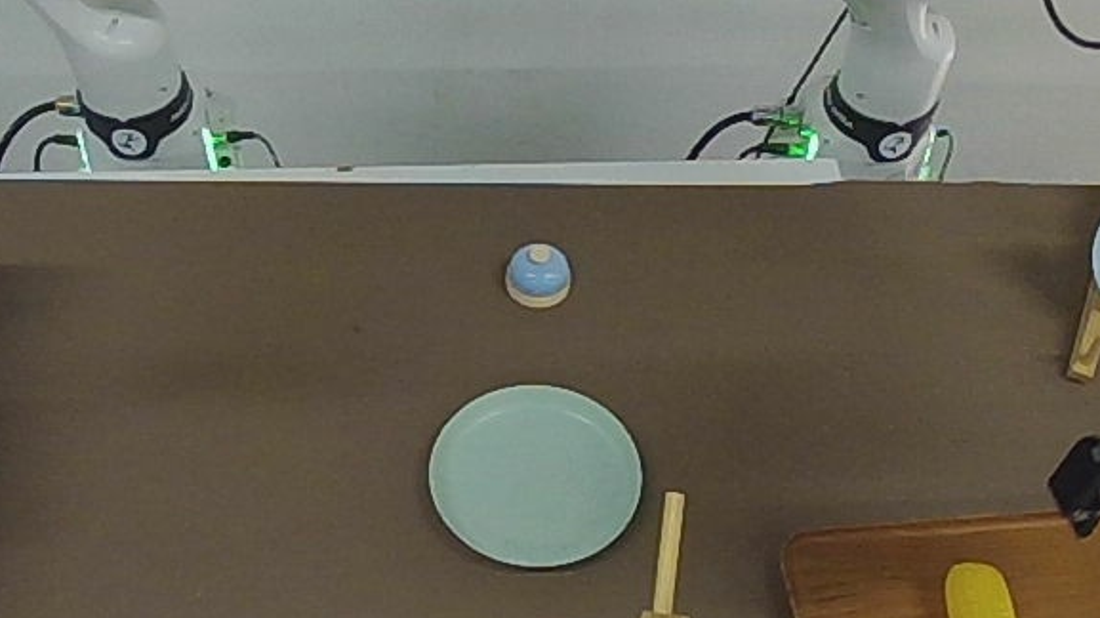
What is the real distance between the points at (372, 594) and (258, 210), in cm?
46.3
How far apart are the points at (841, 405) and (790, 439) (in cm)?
6.4
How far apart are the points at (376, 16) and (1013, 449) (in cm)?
117.2
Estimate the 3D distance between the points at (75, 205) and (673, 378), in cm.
64.1
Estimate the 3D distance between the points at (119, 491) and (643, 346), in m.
0.495
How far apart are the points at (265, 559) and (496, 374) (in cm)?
27.6
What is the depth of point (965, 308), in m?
1.148
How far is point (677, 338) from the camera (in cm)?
112.9
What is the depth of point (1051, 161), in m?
2.101
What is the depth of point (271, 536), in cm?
99.2
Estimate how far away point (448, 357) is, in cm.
110.7
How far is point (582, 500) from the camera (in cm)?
101.6
